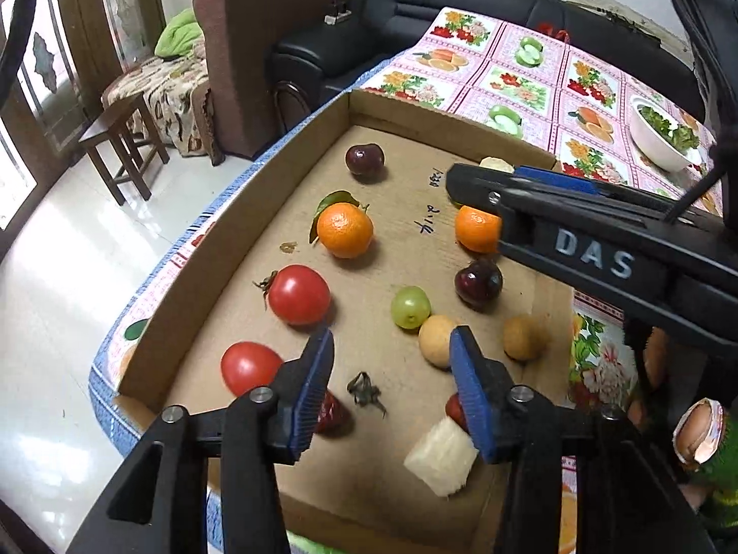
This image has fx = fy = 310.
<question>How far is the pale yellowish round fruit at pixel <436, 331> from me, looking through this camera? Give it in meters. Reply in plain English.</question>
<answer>The distance from the camera to the pale yellowish round fruit at pixel <436, 331> is 0.153 m.</answer>
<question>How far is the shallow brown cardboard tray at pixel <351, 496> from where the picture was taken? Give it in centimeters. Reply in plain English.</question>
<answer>The shallow brown cardboard tray at pixel <351, 496> has a depth from the camera of 12.0 cm.</answer>
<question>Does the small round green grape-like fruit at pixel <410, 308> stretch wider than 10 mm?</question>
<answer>yes</answer>
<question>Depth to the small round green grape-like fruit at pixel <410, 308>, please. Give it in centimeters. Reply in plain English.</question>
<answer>The small round green grape-like fruit at pixel <410, 308> sits 16.2 cm from the camera.</answer>
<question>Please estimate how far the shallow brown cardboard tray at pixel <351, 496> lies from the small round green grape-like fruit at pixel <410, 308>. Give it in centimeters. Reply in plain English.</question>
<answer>distance from the shallow brown cardboard tray at pixel <351, 496> to the small round green grape-like fruit at pixel <410, 308> is roughly 10.5 cm</answer>
